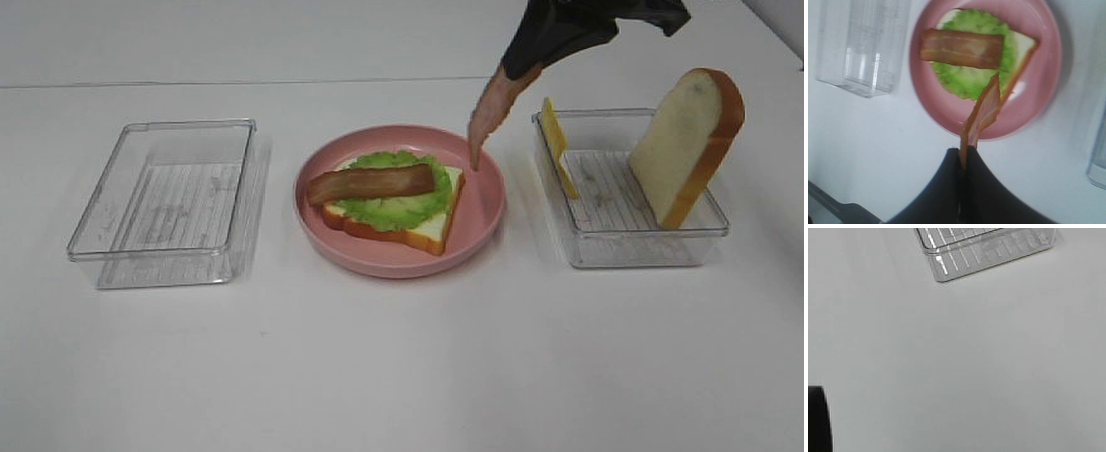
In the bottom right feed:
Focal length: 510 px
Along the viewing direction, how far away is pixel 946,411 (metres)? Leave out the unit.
0.400

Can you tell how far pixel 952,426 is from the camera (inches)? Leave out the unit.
15.5

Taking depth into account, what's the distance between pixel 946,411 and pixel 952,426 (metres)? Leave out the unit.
0.014

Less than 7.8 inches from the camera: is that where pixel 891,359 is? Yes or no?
No.

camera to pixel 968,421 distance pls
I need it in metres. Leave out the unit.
0.393

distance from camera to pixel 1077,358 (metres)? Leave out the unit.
0.415

